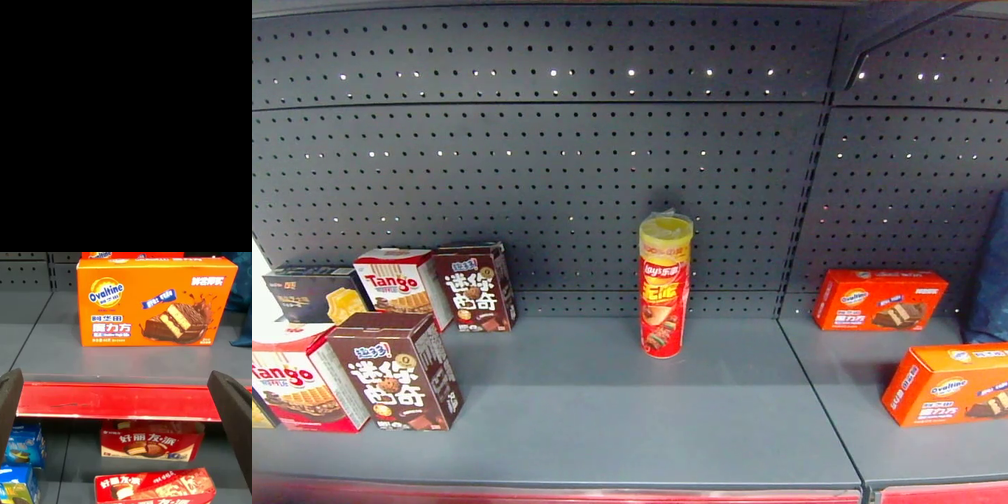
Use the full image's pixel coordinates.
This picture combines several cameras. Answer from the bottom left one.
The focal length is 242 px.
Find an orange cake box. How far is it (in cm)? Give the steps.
Location: (155, 301)
Edge pixels: (78, 301), (225, 301)
Size in the image = 225 - 78 = 147 px
Actual size ~ 17.0 cm
Depth = focal length * actual size / size in the image = 242 * 17.0 / 147 = 28.0 cm
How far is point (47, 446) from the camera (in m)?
0.668
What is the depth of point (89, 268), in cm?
25.6
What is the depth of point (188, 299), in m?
0.277
